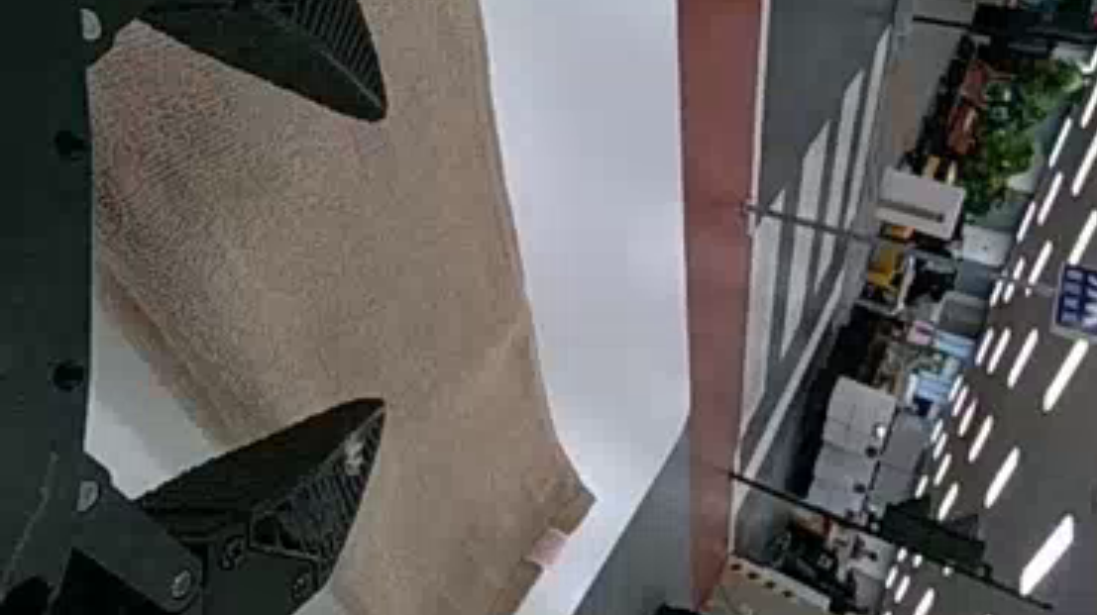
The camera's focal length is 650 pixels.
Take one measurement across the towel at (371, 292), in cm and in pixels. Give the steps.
Real size: about 17.4 cm
Edges: (136, 345), (519, 260)
Size in pixels = sqrt((519 - 136)^2 + (345 - 260)^2) = 392 px
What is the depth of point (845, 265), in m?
7.301
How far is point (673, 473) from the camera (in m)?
3.886
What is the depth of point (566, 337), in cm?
47.5
